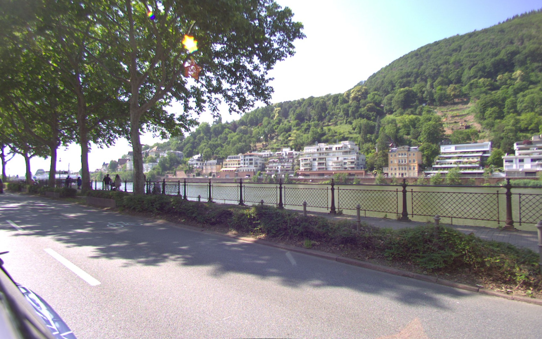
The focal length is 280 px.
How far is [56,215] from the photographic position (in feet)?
37.7

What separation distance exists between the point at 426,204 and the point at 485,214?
1.37m

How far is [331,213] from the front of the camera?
33.8ft

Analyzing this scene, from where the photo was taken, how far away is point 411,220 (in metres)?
8.62

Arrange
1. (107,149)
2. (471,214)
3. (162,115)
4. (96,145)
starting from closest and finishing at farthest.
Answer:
(471,214) < (162,115) < (107,149) < (96,145)

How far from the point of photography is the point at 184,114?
25.9 m

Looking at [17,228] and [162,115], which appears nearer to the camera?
[17,228]

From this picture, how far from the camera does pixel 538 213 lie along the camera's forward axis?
6784mm

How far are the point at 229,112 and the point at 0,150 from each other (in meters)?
53.8

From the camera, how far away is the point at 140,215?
11.2m

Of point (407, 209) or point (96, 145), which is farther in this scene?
point (96, 145)

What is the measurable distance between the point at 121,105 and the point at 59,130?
20244 millimetres

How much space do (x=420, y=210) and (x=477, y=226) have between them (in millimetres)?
1416

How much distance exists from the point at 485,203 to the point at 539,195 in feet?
3.45

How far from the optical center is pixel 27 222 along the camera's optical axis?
30.7 ft

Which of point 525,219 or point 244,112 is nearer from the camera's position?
point 525,219

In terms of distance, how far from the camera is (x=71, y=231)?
791 cm

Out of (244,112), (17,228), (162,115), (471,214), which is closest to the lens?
(471,214)

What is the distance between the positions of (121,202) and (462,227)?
13235 millimetres

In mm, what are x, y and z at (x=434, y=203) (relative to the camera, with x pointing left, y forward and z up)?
(-4920, 8268, -987)

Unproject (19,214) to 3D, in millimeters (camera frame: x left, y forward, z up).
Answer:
(10249, 11678, -1849)

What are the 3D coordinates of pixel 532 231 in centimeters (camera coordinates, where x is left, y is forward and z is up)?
(-646, 684, -148)

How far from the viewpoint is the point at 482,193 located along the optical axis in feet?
24.5
